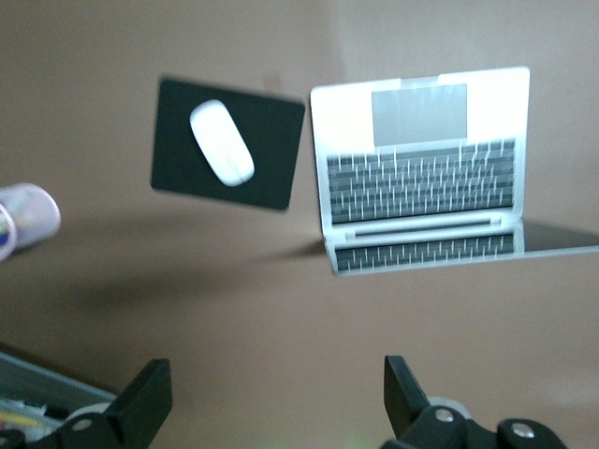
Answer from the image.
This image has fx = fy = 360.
Would the laptop be left of centre in a horizontally flipped copy of this image?
Answer: yes
A curtain drawn sideways across the camera's view hides the white mouse sooner than the laptop. Was it drawn from the right or left?
Answer: left
